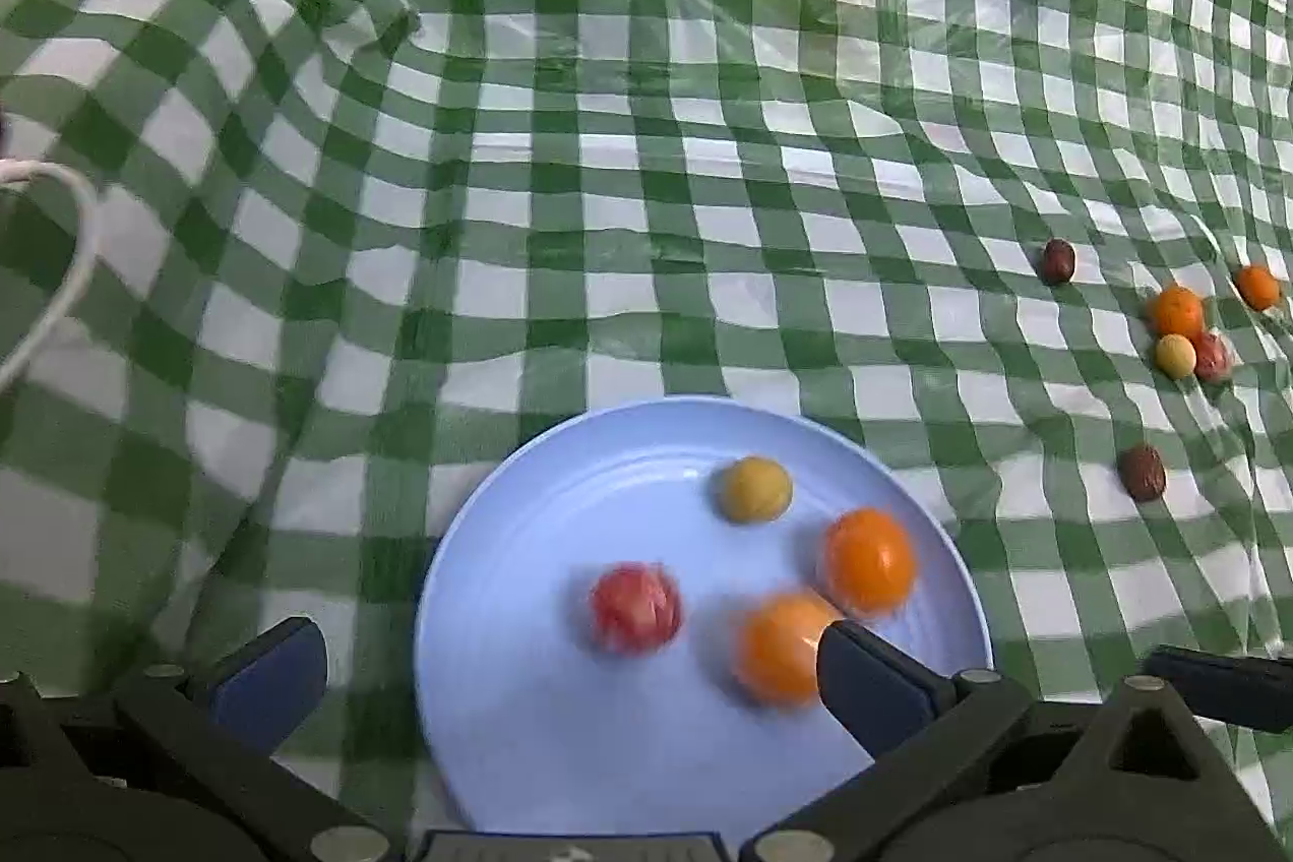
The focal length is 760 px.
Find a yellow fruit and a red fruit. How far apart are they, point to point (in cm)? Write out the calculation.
Yellow fruit: pixel (753, 491), depth ≈ 27.9 cm
Red fruit: pixel (635, 601), depth ≈ 24.2 cm
Difference across the image ≈ 5.8 cm
Depth difference = 27.9 − 24.2 = 3.7 cm
Distance = √(difference across the image² + depth difference²) = √(5.8² + 3.7²) = 6.9 cm
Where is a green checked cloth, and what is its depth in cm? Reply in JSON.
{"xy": [483, 106], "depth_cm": 43.9}
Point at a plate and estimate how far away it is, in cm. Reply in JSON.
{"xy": [550, 734], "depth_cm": 23.3}
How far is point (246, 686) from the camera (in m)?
0.104
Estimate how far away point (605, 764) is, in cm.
23.0
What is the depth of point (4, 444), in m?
0.158
